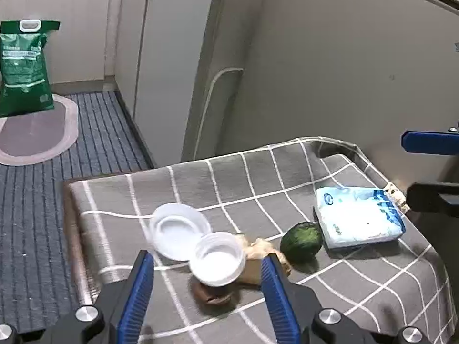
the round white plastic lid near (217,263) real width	3.2 cm
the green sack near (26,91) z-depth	102.9 cm
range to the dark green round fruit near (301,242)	18.8 cm
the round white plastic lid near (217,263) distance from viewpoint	16.3 cm
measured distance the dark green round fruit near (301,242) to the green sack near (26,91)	125.0 cm
